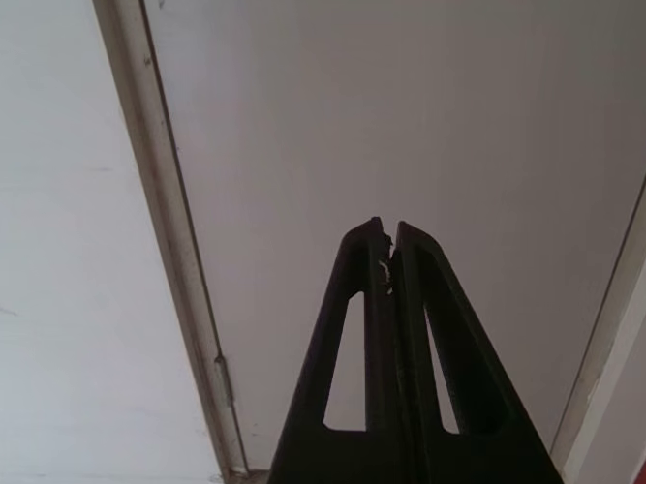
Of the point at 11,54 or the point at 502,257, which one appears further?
the point at 502,257

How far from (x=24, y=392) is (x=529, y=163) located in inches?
35.09

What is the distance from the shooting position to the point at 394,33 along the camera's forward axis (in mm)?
650

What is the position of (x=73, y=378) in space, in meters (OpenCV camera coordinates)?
(-0.411, 0.225, 1.033)

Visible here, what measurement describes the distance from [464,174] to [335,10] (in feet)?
0.82

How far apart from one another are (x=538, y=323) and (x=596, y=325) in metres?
0.09

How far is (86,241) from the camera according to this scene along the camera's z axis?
835 millimetres

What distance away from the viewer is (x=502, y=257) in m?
0.85

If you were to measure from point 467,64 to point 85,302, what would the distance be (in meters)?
0.62

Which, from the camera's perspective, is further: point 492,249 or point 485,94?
point 492,249

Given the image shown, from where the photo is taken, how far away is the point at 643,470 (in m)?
1.08

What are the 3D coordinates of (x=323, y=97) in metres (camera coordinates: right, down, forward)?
(0.001, -0.159, 0.704)

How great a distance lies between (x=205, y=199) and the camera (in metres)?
0.81

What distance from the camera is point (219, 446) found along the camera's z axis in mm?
1165

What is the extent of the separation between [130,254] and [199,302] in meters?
0.14

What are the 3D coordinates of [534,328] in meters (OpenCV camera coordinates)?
(0.321, 0.132, 0.945)

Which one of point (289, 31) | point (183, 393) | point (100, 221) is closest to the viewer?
point (289, 31)

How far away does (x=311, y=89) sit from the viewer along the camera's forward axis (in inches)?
27.46

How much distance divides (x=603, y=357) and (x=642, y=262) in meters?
0.21

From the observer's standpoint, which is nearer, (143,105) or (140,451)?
(143,105)

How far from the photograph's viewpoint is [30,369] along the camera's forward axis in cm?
102.7

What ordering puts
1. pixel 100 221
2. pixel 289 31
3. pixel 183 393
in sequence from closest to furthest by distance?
pixel 289 31
pixel 100 221
pixel 183 393

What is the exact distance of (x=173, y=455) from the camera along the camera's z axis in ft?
3.91
